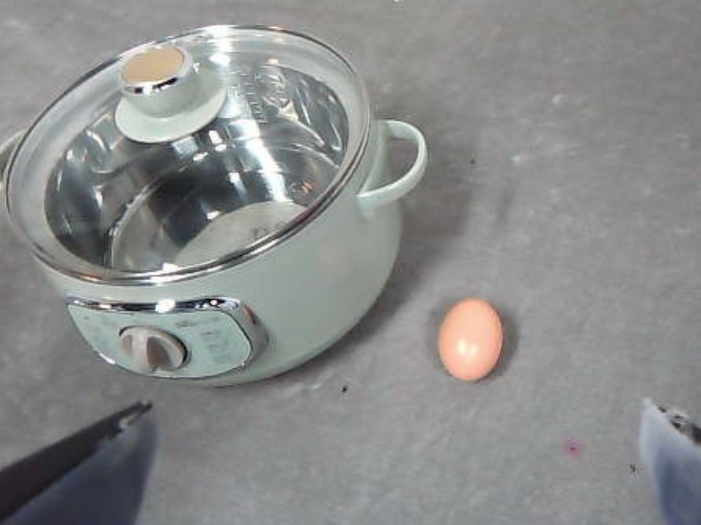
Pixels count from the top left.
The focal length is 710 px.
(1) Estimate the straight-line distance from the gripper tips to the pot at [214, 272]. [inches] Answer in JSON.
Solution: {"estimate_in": 11.3}
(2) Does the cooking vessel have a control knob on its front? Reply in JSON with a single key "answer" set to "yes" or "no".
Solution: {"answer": "yes"}
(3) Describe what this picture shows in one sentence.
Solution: A pale green electric cooking pot with a clear lid stands on a grey surface beside a brown egg, with the two fingers of a gripper visible at the bottom edges.
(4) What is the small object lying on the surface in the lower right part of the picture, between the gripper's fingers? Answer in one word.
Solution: Egg
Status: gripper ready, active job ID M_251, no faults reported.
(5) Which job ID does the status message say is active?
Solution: The active job ID is M_251.
